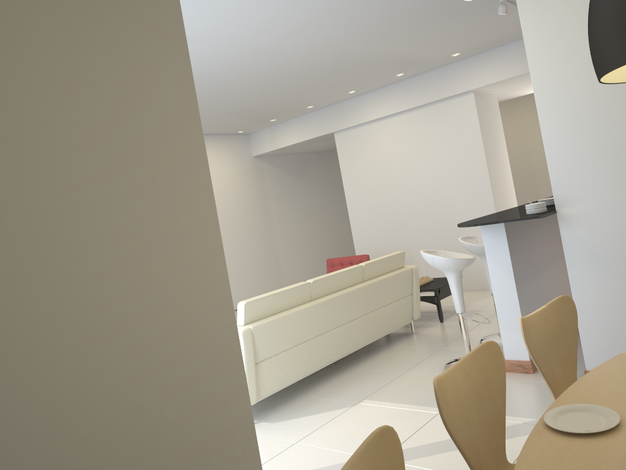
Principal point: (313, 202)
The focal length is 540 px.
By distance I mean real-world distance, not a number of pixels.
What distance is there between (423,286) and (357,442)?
3.11 m

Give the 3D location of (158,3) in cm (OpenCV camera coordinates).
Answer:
(-56, -73, 197)

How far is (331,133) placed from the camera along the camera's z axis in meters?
9.01

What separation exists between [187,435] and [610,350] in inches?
118

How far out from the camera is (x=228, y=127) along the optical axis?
9.23m

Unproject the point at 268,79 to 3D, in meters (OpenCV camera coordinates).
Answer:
(-0.54, -1.50, 6.58)

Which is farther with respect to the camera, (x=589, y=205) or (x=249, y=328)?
(x=249, y=328)

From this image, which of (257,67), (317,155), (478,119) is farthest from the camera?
(317,155)

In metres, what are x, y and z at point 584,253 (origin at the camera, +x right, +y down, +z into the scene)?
(1.83, 0.34, 3.65)

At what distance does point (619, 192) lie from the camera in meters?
3.47

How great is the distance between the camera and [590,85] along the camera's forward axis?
352 cm

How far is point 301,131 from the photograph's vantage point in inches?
369

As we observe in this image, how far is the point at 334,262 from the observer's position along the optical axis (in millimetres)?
7718

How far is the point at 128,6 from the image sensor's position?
6.15 feet

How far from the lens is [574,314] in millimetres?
2541

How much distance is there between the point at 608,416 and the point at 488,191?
604cm

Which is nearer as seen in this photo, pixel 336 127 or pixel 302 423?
pixel 302 423

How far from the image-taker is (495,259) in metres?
4.21

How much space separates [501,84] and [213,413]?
6.63 metres

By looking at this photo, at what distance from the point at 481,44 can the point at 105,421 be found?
6407mm

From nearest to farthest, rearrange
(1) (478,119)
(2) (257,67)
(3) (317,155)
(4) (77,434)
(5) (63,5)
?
1. (4) (77,434)
2. (5) (63,5)
3. (2) (257,67)
4. (1) (478,119)
5. (3) (317,155)

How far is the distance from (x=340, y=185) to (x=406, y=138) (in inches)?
161

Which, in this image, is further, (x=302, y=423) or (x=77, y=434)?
(x=302, y=423)
